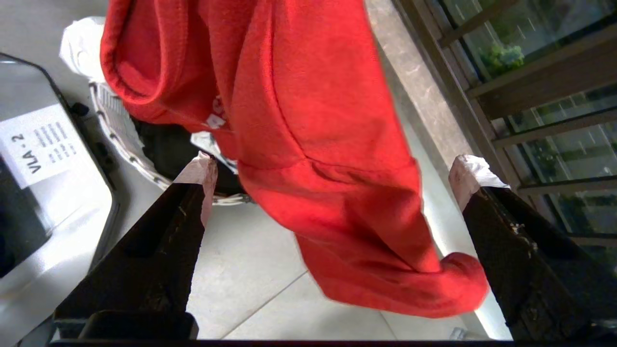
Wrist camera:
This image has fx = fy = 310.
Q1. Next: the grey casing at [33, 154] or the surface at [299, 313], which is closer to the camera?
A: the grey casing at [33, 154]
B: the surface at [299, 313]
A1. A

Q2. Next: the surface at [548, 179] or the surface at [81, 217], which is closer to the camera?
A: the surface at [81, 217]
B: the surface at [548, 179]
A2. A

Q3. Next: the surface at [560, 37] or the surface at [239, 241], which is closer to the camera?
A: the surface at [239, 241]
B: the surface at [560, 37]
A3. B

